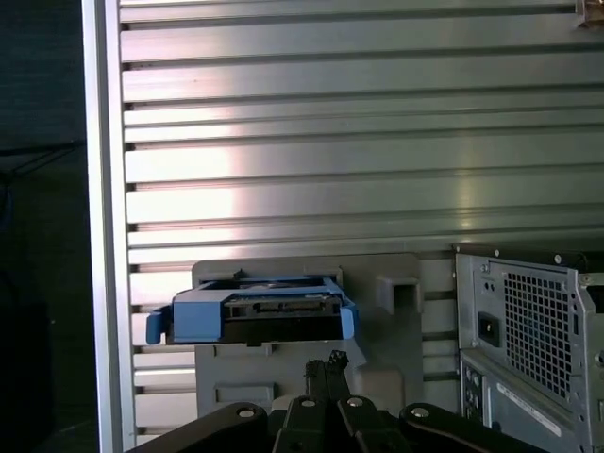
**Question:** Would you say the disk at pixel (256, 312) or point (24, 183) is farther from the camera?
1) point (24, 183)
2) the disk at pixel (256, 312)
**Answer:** 1

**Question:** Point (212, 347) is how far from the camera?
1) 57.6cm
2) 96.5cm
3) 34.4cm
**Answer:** 3

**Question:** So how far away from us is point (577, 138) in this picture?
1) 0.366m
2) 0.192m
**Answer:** 1

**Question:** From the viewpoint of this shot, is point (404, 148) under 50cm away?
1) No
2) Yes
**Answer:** 2

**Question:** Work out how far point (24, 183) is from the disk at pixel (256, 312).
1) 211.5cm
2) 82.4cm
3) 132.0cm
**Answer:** 3

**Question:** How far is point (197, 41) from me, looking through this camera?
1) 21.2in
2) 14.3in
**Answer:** 2

